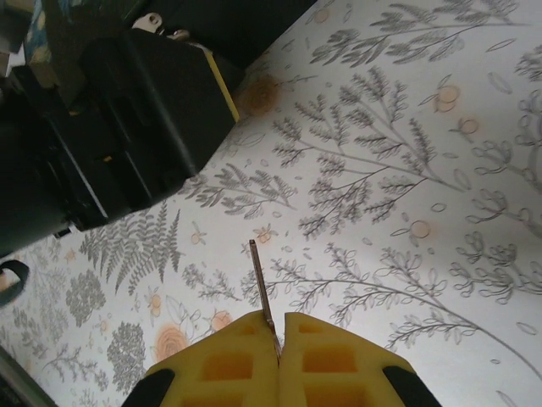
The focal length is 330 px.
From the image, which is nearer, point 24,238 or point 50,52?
point 24,238

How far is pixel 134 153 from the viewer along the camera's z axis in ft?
0.398

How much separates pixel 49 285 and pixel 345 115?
382 mm

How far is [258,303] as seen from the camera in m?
0.215

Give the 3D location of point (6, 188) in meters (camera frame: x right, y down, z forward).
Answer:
(-0.091, -0.005, 0.111)

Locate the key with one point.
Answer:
[260,281]

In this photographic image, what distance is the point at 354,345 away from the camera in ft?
0.234

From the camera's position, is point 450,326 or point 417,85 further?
point 417,85

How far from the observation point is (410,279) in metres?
0.166

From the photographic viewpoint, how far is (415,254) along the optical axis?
0.546 feet

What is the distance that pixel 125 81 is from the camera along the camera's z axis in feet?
0.399

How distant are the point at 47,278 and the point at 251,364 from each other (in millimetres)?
411

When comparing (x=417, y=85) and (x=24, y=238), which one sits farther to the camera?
(x=417, y=85)

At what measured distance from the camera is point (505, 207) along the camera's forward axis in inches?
5.81

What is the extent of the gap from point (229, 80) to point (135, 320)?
0.214 m

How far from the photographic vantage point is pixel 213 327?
234 mm

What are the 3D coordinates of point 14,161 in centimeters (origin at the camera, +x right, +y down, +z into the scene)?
(-9.0, -1.5, 11.4)

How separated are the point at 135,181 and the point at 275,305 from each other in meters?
0.123
